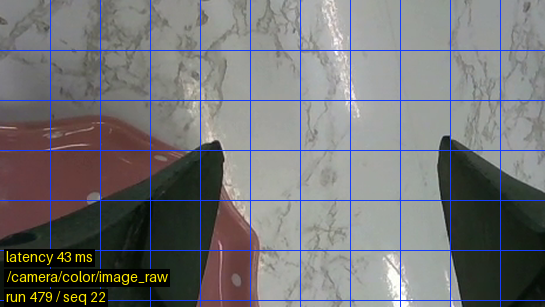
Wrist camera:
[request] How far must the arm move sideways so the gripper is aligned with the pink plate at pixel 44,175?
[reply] left: 126 mm
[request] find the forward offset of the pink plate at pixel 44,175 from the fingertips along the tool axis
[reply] 20 mm
